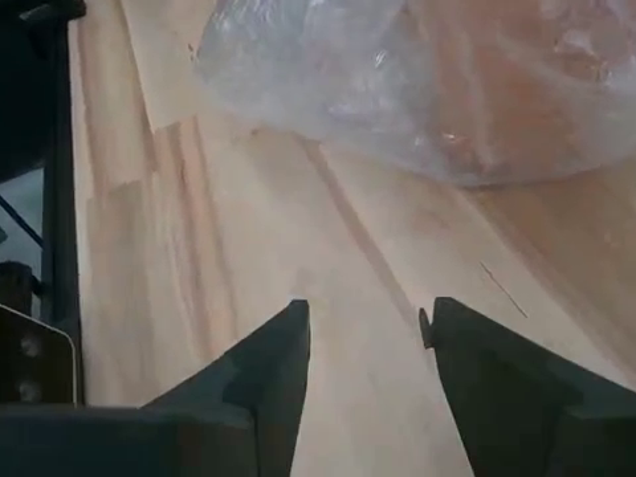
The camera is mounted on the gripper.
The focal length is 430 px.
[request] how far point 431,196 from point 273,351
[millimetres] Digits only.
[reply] 149
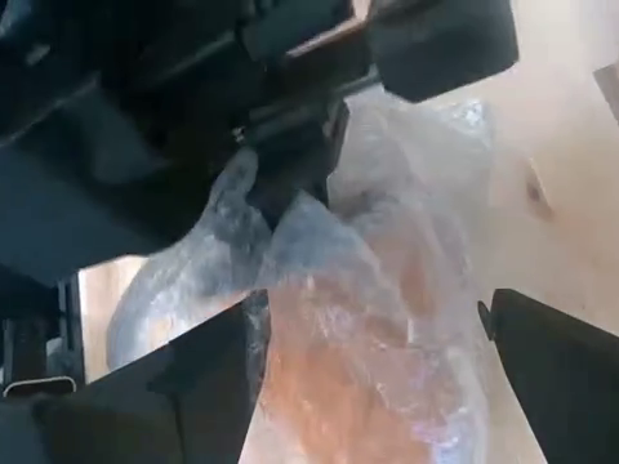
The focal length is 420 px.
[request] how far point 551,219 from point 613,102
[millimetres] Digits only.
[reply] 72
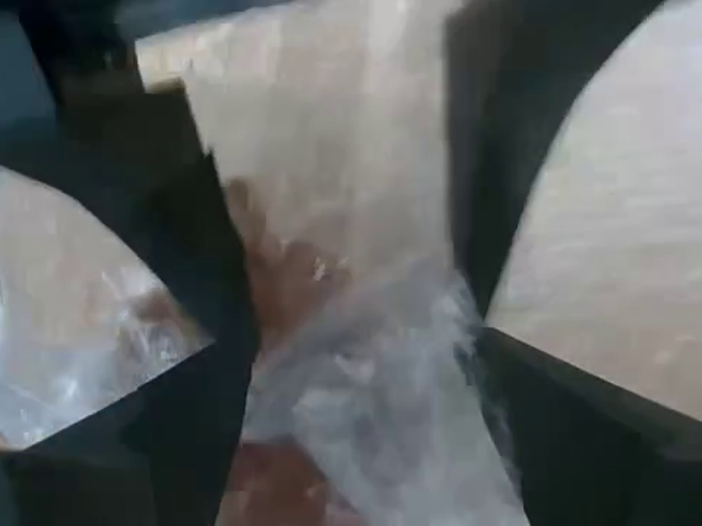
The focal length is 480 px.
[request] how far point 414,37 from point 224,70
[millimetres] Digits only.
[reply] 99
